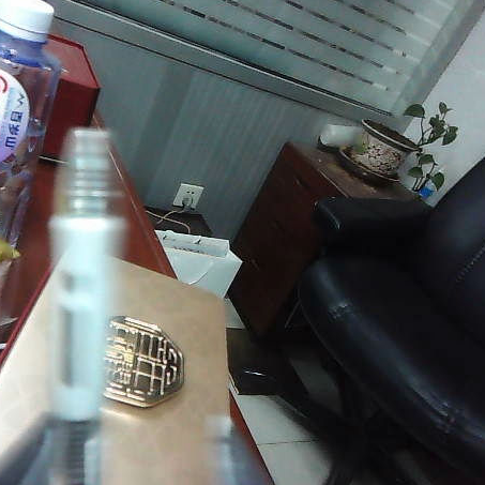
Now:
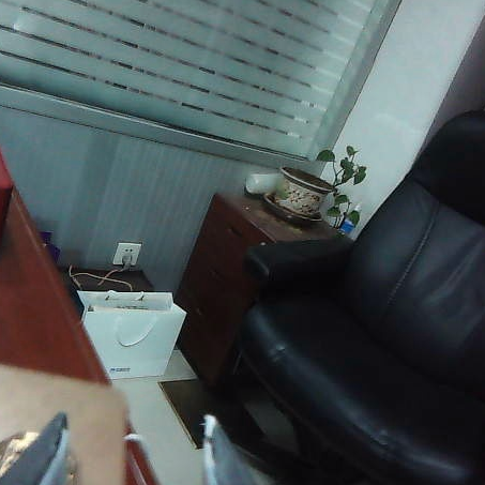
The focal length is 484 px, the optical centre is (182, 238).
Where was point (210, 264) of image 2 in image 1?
[272, 216]
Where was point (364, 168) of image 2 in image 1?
[455, 128]
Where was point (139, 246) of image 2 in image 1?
[201, 189]
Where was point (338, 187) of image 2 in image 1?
[424, 147]
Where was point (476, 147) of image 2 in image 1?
out of view
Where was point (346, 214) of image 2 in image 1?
[429, 176]
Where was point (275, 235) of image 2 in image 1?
[348, 190]
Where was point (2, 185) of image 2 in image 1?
[89, 85]
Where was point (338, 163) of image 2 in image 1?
[428, 120]
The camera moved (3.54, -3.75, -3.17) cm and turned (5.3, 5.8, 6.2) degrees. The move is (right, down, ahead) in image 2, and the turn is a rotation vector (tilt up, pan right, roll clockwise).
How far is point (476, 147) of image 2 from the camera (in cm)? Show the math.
In image 1: out of view, so can't triangulate
Estimated depth ~ 123.2 cm
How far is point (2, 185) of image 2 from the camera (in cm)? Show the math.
In image 1: (89, 85)
Lens distortion: small
Corrected for the turn = (89, 85) rotated by (-5.3, -5.8, -6.2) degrees = (26, 143)
Parallax in y = 143 - 185 = -42 px
Pixels from centre = 143 - 238 = -95 px
Depth = (focal length * move down - pixels from centre * move ahead) / parallax = (484 * (-3.75) - (-95) * (-3.17)) / (-42) = (-1815 - 301.15) / (-42) = -2116.15 / (-42) = 50.4 cm
